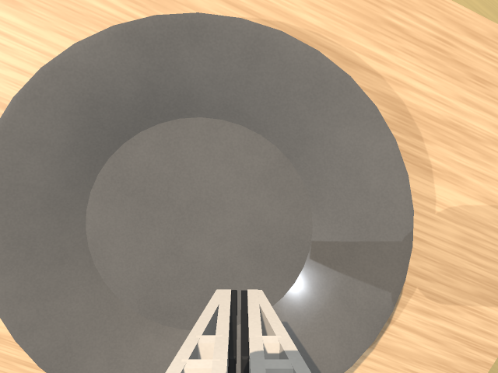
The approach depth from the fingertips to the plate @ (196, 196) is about 40 mm.
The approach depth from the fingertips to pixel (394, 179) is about 29 mm.
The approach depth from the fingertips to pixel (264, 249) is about 41 mm.
